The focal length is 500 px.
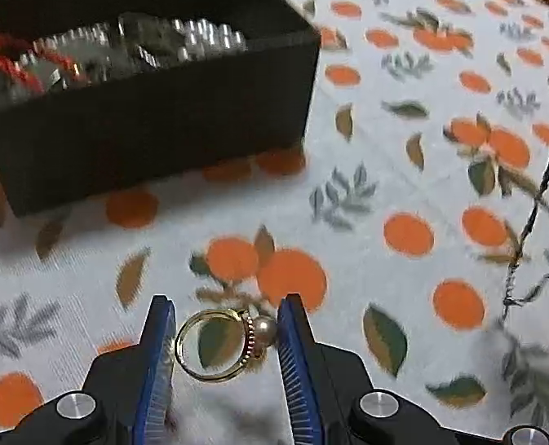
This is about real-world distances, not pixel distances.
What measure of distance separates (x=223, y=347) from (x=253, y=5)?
0.153 meters

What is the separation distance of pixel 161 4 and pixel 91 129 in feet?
0.432

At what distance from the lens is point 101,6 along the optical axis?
244 millimetres

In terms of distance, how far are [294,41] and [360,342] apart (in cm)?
10.8

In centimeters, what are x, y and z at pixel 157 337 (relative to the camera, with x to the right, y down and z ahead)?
(-2.5, 2.5, 10.3)

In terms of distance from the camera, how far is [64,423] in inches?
2.87

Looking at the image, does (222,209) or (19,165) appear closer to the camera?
(19,165)

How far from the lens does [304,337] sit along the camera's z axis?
0.105 m

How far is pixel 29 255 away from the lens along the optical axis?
0.171 metres

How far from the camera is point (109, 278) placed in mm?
170

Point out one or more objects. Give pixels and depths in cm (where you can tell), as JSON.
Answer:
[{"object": "gold ring", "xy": [221, 346]}, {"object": "orange-print bedspread", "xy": [392, 153], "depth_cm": 22.3}, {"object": "thin dark chain", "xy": [529, 223]}]

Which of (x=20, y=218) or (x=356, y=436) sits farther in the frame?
(x=20, y=218)

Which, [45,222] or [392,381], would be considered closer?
[392,381]

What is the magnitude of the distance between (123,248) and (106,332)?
3.4cm

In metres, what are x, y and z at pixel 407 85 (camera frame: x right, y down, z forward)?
(0.073, -0.073, 0.259)

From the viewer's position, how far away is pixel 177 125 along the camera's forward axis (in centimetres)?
18.0

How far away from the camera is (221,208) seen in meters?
0.195

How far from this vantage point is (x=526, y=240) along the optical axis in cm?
20.0
